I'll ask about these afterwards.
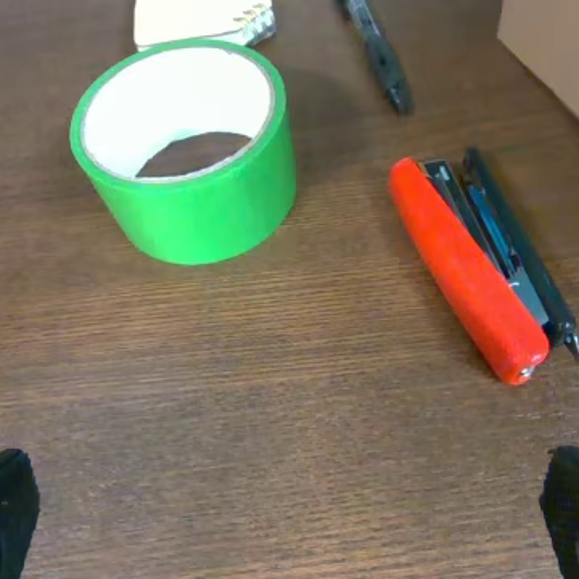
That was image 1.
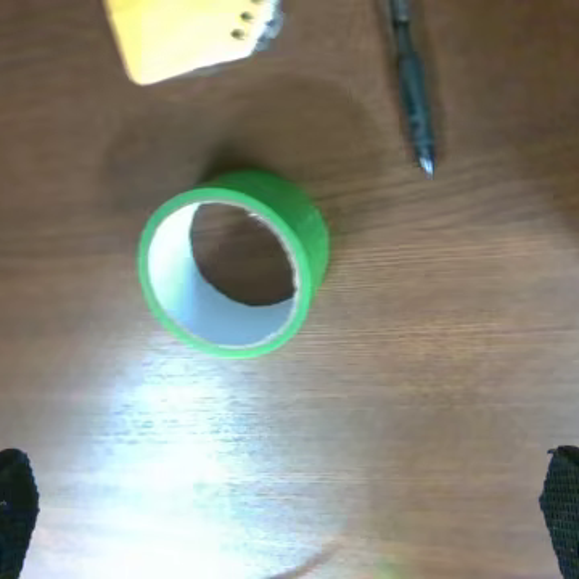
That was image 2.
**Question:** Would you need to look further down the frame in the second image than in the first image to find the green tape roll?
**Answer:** Yes

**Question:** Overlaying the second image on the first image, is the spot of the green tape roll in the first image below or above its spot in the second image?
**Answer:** Above

